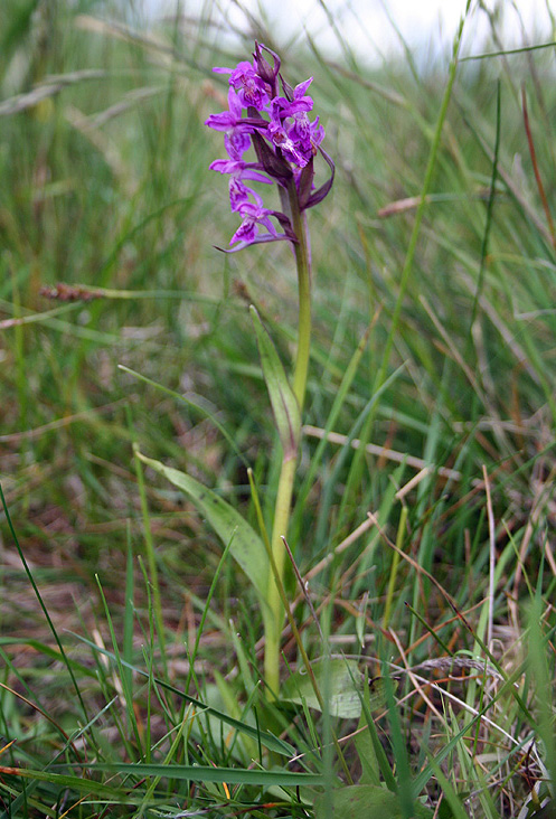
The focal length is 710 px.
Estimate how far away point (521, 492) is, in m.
0.29
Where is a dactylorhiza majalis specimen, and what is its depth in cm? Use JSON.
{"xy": [291, 172], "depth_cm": 21.6}
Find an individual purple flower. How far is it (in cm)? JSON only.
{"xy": [232, 125], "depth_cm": 21.1}
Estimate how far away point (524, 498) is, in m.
0.29
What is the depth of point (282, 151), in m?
0.21
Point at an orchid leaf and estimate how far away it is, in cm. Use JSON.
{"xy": [335, 684], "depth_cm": 21.8}
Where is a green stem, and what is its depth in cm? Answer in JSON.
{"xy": [286, 462], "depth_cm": 23.1}
